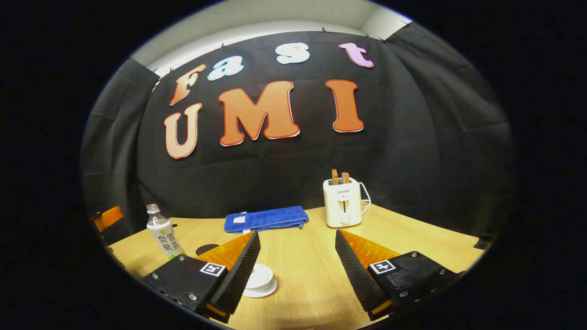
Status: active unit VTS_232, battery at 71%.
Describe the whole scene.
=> A gripper with black and orange fingers reaches over a light wooden table holding a white toaster with bread in it, a folded blue towel, a bottle and a small white round item. Behind the table hangs a black curtain with large colourful letters spelling "Fast UMI". The view is a round fisheye image with dark corners.
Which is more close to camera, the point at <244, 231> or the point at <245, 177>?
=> The point at <244, 231> is nearer the lens.
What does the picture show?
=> It shows a fisheye view of a gripper over a wooden table with a toaster, a blue towel and a bottle, in front of a black curtain with big letters on it.
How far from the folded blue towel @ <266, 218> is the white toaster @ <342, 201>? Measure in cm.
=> Best guess: 34.3 centimeters.
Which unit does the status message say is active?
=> VTS_232
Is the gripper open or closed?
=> It is open
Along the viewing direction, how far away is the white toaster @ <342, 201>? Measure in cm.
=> 44.6 centimeters, roughly.
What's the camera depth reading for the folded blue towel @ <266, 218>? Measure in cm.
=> The depth is 60.1 centimeters.
